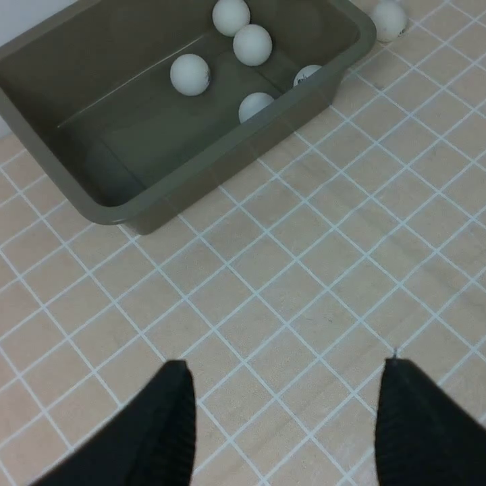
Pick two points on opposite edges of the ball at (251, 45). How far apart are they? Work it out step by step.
Real span ≈ 3.9 cm
Opposite edges: (233, 45), (271, 45)
Span in pixels = 271 − 233 = 38 px
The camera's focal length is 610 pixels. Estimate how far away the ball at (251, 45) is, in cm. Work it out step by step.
Distance = focal length × real span / span in pixels = 610 × 3.9 / 38 = 62.6 cm
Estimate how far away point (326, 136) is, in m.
0.599
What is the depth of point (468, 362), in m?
0.487
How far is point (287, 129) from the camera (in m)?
0.577
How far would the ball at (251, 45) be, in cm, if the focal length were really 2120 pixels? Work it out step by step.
Distance = focal length × real span / span in pixels = 2120 × 3.9 / 38 = 217.6 cm
